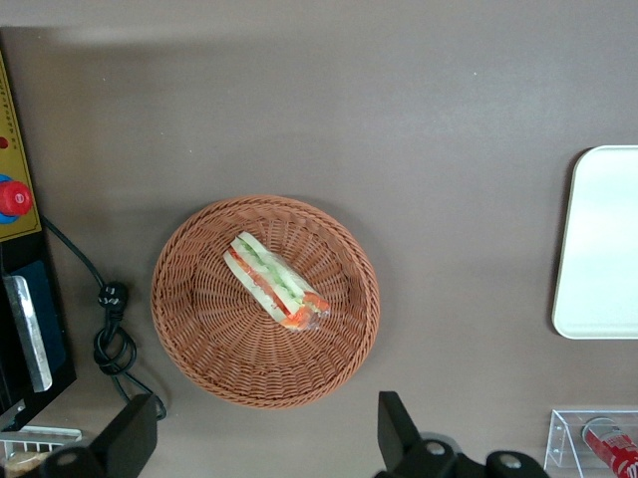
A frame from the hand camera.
What depth does the camera see pixel <262, 184> at?
1) 73 centimetres 2) 51 centimetres 3) 105 centimetres
-> 2)
So how much further back is pixel <581, 423> than pixel <437, 154>, then?
1) 8 centimetres 2) 5 centimetres 3) 3 centimetres
-> 1)
Relative to the camera, is pixel <209, 44> nearer than pixel <335, 454>?
1) Yes 2) No
-> 1)
Along the viewing direction, how far away is pixel <73, 231>?
1) 53 centimetres 2) 26 centimetres
-> 1)
Where along the depth axis is pixel <438, 64>, counting from the camera?
1) 25 centimetres 2) 47 centimetres
-> 2)
How far is pixel <581, 423> to pixel <437, 154>?
1) 32 centimetres 2) 46 centimetres 3) 23 centimetres 4) 67 centimetres
-> 2)
Judging from the image, how far is pixel <262, 184> from pixel <209, 44>?
1) 18 centimetres 2) 76 centimetres 3) 29 centimetres 4) 47 centimetres
-> 1)
